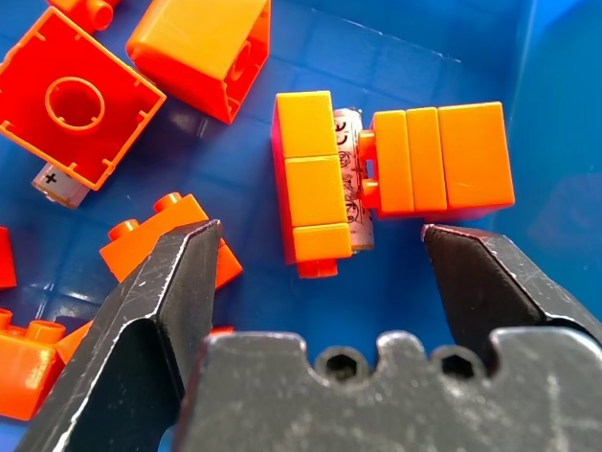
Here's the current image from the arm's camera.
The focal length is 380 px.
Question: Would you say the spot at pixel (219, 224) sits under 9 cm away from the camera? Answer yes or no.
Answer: no

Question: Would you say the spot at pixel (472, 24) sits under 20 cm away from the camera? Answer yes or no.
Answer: yes

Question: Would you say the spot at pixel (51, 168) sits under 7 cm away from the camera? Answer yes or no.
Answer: no

